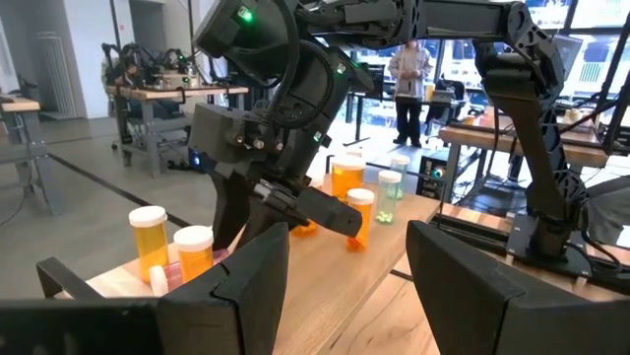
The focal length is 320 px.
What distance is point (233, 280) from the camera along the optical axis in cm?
6.6

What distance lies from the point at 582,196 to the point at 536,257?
12.8 cm

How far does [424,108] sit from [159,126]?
3.192 metres

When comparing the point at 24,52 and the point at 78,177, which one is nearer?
the point at 78,177

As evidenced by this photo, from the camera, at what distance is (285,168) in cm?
26.1

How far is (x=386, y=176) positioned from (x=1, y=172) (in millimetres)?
3868

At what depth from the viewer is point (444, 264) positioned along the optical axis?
80 mm

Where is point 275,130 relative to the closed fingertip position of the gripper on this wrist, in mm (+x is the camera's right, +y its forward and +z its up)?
(-43, 132, 57)

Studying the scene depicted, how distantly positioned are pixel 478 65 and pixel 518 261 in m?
0.376

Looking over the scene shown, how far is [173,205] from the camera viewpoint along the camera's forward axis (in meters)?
2.660

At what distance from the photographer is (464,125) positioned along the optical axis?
2049 mm

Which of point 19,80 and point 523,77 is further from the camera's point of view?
point 19,80

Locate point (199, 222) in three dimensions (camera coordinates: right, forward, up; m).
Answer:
(-0.897, 2.401, -0.314)

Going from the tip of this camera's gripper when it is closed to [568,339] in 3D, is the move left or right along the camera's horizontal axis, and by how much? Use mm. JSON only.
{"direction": "right", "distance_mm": 25}

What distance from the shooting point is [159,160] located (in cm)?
344.1

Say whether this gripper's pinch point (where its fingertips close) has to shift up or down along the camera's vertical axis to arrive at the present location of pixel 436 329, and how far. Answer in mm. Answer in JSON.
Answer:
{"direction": "down", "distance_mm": 21}

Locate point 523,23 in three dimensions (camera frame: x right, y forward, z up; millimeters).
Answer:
(227, 349, 174)

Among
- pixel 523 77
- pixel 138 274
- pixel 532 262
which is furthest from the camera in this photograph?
pixel 532 262

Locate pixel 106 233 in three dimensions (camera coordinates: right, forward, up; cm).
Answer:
(-146.2, 218.6, -36.3)

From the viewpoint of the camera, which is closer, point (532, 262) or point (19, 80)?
point (532, 262)

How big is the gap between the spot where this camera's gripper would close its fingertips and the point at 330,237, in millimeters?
252

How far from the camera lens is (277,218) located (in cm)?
26.1

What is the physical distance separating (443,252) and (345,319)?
18.6cm

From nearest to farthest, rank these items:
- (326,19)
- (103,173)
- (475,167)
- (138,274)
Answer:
(326,19) < (138,274) < (475,167) < (103,173)

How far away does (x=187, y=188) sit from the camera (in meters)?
2.989

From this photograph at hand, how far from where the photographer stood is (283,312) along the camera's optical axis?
0.248m

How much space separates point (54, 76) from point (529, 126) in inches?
238.75
